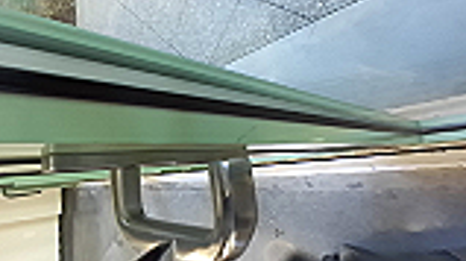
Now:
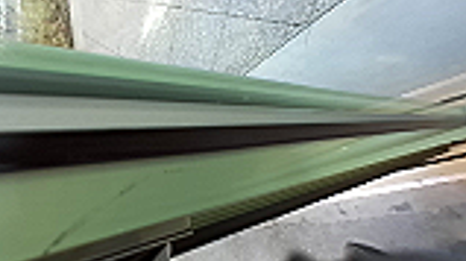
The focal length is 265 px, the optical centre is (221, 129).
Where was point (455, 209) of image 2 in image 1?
[394, 191]
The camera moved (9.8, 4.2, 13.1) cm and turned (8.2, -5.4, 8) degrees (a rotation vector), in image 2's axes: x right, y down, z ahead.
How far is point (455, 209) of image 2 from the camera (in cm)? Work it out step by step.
In image 1: (394, 191)
Lens distortion: small
Corrected for the turn = (394, 191) rotated by (-8.2, 5.4, -8) degrees = (451, 209)
Parallax in x = 451 - 455 = -4 px, too small to triangulate
Depth by eye ~ 75.7 cm
